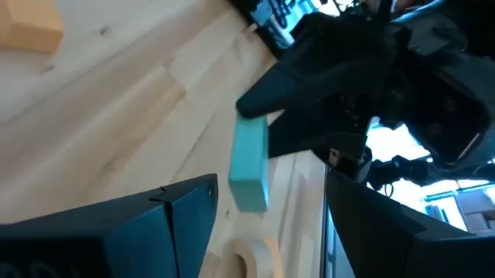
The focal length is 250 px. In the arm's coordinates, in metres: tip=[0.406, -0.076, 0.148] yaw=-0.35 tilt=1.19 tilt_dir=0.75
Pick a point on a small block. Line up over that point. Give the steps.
Small block: pixel (248, 174)
Where the gripper would land: (256, 191)
Offset right in the picture ~ -0.007 m
Offset up in the picture ~ 0.006 m
Picture right, in the arm's axes = (cos(yaw), sin(yaw)) = (cos(-0.35), sin(-0.35)) = (0.939, -0.343)
Picture up, in the arm's axes = (-sin(yaw), cos(yaw)) = (0.343, 0.939)
Move = offset right * picture right + offset up * picture up = -0.007 * (0.939, -0.343) + 0.006 * (0.343, 0.939) = (-0.005, 0.008) m
New position = tip + move = (0.406, -0.076) + (-0.005, 0.008) = (0.401, -0.068) m
Length of the move = sqrt((-0.005)**2 + 0.008**2) = 0.009 m
Lined up to begin with (within 0.02 m)? 0.009 < 0.02, so yes
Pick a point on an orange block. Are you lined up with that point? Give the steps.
Orange block: pixel (32, 24)
Where the gripper would land: (256, 191)
Offset right in the picture ~ -0.114 m
Offset up in the picture ~ 0.123 m
Picture right, in the arm's axes = (cos(yaw), sin(yaw)) = (cos(-0.35), sin(-0.35)) = (0.939, -0.343)
Picture up, in the arm's axes = (-sin(yaw), cos(yaw)) = (0.343, 0.939)
Move = offset right * picture right + offset up * picture up = -0.114 * (0.939, -0.343) + 0.123 * (0.343, 0.939) = (-0.065, 0.155) m
New position = tip + move = (0.406, -0.076) + (-0.065, 0.155) = (0.341, 0.079) m
Length of the move = sqrt((-0.065)**2 + 0.155**2) = 0.168 m
Lined up (within 0.02 m)? 0.168 >= 0.02, so no
